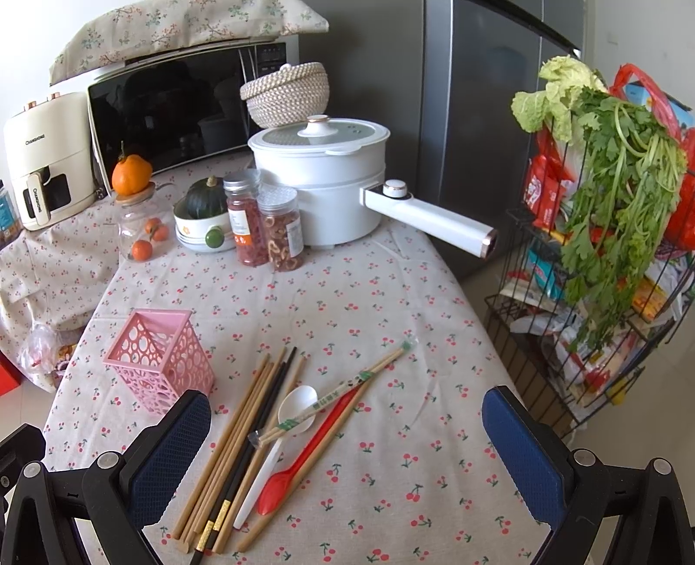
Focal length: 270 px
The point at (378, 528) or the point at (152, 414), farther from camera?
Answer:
the point at (152, 414)
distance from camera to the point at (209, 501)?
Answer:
0.226 meters
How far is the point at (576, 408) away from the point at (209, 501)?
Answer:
0.507 meters
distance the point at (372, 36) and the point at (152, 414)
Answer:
0.843 meters
